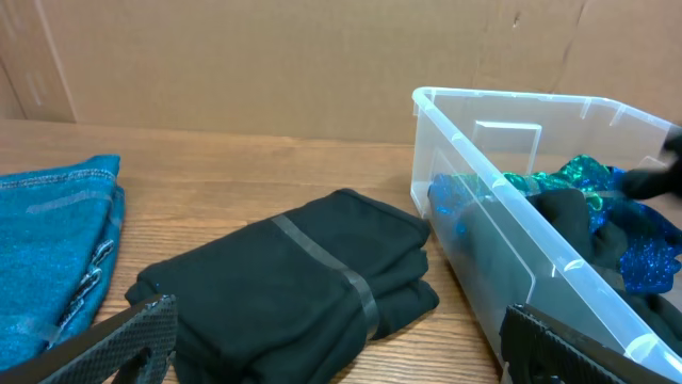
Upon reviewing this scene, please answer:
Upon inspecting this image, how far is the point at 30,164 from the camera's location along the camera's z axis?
0.472 metres

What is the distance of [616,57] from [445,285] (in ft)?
1.705

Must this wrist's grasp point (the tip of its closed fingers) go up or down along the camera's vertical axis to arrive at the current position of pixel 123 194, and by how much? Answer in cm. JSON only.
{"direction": "up", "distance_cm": 3.2}

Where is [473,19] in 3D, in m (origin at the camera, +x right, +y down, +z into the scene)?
(0.202, -0.266, 0.527)

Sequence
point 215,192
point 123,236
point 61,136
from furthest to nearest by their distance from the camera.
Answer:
point 61,136 > point 215,192 > point 123,236

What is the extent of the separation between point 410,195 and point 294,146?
219 mm

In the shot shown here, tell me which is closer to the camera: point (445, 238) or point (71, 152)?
point (445, 238)

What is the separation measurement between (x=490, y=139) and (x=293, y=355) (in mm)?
374

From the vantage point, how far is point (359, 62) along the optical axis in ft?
1.818

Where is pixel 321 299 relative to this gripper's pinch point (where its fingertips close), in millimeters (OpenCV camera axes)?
(-14, 43, 157)

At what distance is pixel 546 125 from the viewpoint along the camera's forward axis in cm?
45.6

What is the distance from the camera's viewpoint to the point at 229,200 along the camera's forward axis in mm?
432

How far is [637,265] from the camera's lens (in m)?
0.304

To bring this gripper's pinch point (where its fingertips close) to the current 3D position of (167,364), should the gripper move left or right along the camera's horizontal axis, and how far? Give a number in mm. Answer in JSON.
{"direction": "left", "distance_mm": 46}

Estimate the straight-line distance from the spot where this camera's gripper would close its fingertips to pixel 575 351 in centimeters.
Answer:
5.5

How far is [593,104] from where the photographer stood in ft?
1.461

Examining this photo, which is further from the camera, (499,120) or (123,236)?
(499,120)

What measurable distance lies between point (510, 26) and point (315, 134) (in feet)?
1.168

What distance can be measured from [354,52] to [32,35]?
19.55 inches

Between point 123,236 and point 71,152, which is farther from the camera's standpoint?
point 71,152

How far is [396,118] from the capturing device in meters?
0.603

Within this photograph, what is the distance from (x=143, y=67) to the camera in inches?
21.75

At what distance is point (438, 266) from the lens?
0.357 metres

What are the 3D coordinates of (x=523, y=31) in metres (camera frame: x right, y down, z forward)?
(0.285, -0.254, 0.538)

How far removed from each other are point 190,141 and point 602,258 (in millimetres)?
562

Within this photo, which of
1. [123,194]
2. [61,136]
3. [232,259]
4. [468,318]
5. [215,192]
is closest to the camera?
[232,259]

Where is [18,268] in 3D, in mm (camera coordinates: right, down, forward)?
(-238, 55, 252)
